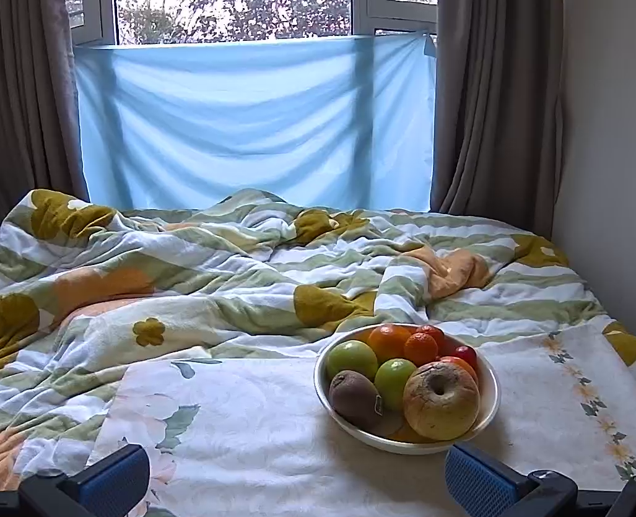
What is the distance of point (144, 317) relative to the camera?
87.4 cm

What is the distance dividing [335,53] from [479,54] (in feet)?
1.609

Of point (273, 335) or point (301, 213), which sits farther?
point (301, 213)

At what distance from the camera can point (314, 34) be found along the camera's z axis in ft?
5.008

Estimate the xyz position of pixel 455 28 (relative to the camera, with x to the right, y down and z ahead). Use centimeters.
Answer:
(44.3, -76.6, 132.8)

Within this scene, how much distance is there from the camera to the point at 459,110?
1.486 metres

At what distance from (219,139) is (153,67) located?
0.370 m

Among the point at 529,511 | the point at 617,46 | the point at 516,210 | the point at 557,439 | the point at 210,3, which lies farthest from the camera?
the point at 516,210

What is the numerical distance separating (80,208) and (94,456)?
0.896m

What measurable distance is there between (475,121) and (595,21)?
0.557 m

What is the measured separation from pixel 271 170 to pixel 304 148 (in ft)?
0.481

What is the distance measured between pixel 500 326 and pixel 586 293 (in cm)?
30.0

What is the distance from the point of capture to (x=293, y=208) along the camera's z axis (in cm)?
145.3

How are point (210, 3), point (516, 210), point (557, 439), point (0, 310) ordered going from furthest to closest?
point (516, 210)
point (210, 3)
point (0, 310)
point (557, 439)

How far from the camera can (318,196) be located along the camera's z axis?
172.7 centimetres

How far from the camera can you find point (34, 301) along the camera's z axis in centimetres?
91.1

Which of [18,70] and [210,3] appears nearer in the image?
[18,70]

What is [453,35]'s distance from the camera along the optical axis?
1.343 metres

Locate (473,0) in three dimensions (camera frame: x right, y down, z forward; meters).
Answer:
(0.501, -0.860, 1.279)

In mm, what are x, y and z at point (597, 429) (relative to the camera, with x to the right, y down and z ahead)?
(319, 176, 425)

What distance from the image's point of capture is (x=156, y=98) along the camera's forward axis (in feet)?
5.062

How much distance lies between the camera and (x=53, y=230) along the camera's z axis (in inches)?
42.32

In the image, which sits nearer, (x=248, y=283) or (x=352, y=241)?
(x=248, y=283)
